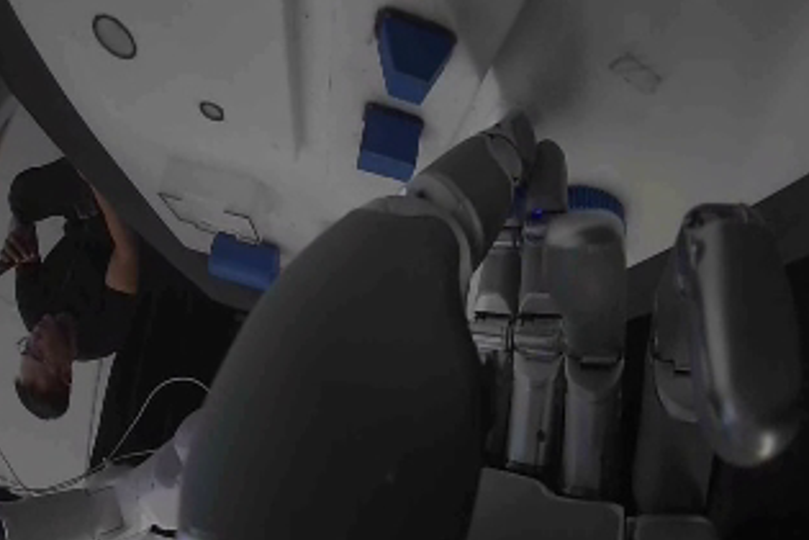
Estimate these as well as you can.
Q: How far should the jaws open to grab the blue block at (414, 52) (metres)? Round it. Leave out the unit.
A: 0.02
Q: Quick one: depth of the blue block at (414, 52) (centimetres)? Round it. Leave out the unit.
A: 9
